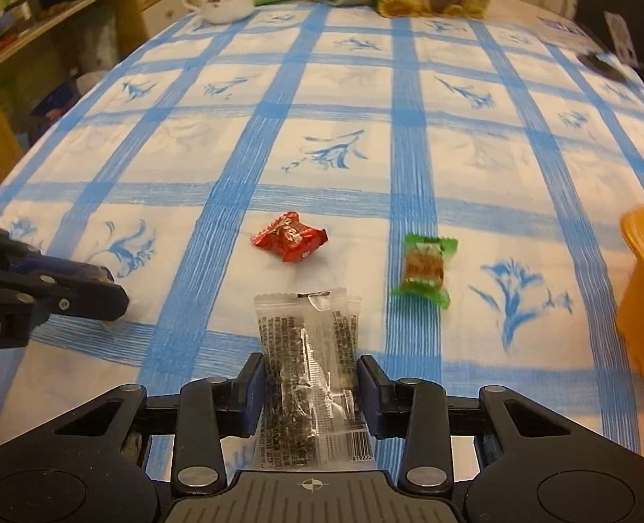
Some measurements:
**At what distance from the camera does the green-wrapped candy at 422,269 appear (cm)?**
19.1 cm

**Kindly provide the distance between the green-wrapped candy at 422,269 and the red candy at 289,237. Measure in cm.**
6.9 cm

**How far does point 504,262 sit from point 613,84 (cm)?**
43.0 cm

**I need the depth offset of point 42,43 relative to the red candy at 289,237, please. Measure in cm.**
69.6 cm

**What depth does the camera see point 268,417 at (cm)?**
12.7 cm

**Could you tell me how far apart point 424,133 and point 268,417 really are (cm)?**
24.4 cm

**Point 613,223 is how far from the camera (cm)?**
23.0 cm

